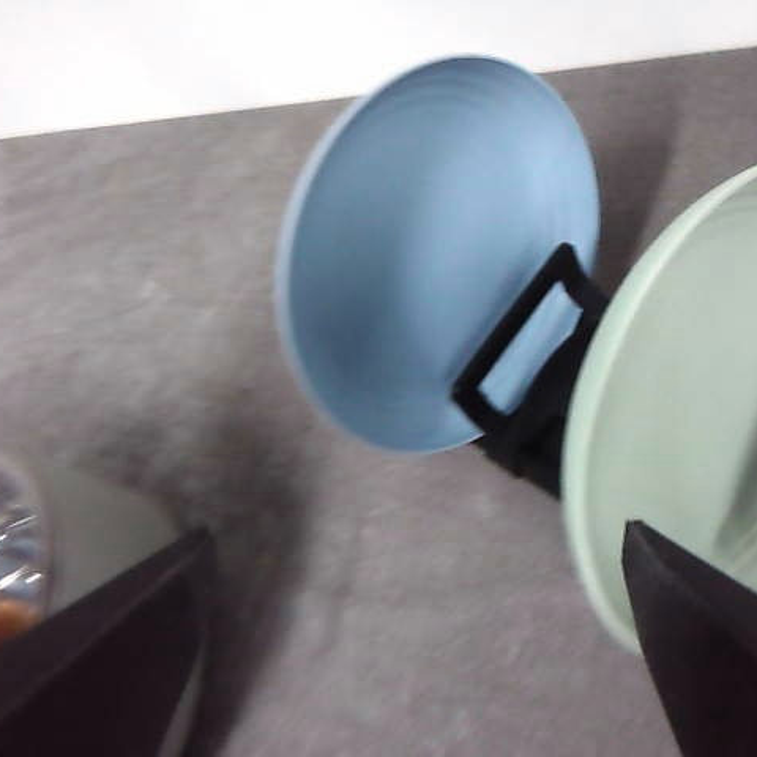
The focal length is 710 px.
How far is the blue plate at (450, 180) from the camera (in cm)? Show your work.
Real size ≈ 19.1 cm
Edge pixels: (320, 406), (538, 78)
Size in pixels = √((538 − 320)² + (406 − 78)²) = 394 px
Distance from the camera = focal length × real size / size in pixels = 710 × 19.1 / 394 = 34.4 cm
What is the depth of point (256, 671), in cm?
42.2
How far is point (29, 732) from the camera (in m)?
0.073
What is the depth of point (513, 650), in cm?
37.4
